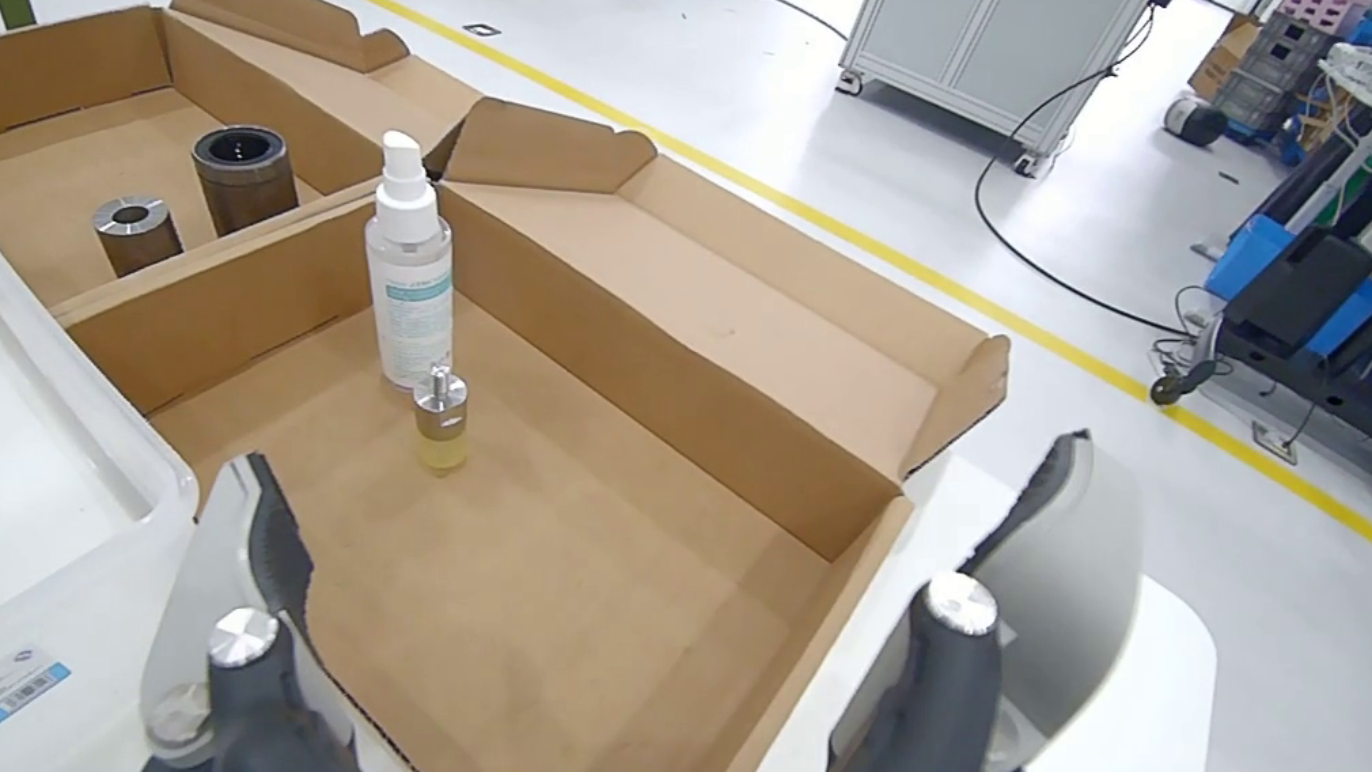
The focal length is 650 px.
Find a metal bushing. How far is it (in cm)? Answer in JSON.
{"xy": [239, 162], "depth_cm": 39.9}
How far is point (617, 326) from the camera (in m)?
0.363
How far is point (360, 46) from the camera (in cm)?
65.3
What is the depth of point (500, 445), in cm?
35.7
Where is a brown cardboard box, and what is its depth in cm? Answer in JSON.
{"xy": [1217, 78], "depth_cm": 384.1}
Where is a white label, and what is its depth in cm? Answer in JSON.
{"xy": [414, 296], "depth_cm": 32.2}
